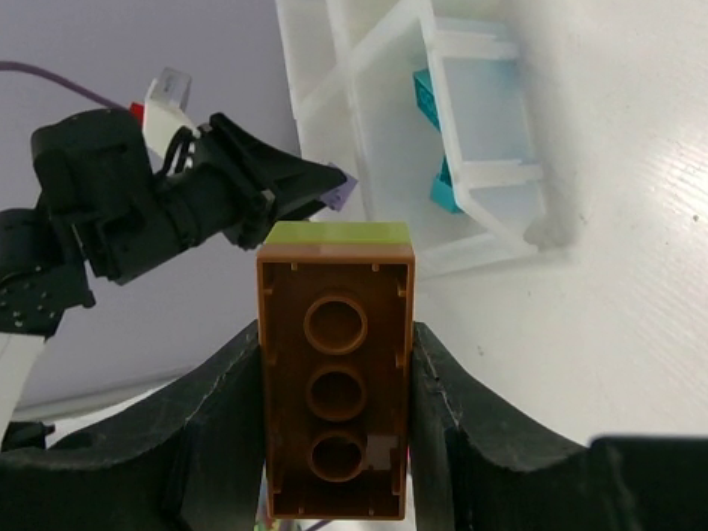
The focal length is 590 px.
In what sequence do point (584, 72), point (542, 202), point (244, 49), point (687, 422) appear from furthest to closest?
1. point (244, 49)
2. point (542, 202)
3. point (584, 72)
4. point (687, 422)

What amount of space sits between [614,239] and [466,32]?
167 mm

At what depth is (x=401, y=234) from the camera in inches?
5.25

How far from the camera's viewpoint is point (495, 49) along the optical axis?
398 mm

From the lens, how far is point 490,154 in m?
0.385

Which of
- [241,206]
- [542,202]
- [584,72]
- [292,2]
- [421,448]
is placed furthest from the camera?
[292,2]

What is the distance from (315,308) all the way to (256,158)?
0.368m

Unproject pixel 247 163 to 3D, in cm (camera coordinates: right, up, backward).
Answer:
(-8.3, 8.0, -45.7)

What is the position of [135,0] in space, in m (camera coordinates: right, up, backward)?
(-0.235, 0.285, -0.624)

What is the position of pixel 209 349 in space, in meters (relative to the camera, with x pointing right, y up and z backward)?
(-0.240, -0.140, -0.980)

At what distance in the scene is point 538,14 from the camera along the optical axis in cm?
38.9

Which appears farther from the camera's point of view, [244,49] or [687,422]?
[244,49]

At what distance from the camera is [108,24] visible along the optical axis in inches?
24.63

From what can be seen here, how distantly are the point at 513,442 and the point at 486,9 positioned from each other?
1.324 ft

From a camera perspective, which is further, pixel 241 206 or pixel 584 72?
pixel 241 206

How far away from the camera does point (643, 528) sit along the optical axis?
1.22 inches

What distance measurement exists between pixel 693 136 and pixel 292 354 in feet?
0.914

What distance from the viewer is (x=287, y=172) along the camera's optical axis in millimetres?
479

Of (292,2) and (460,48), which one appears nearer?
(460,48)

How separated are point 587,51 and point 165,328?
2.435 feet

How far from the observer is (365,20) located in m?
0.481

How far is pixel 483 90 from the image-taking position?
39.1 centimetres

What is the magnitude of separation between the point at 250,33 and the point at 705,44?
53.2 cm
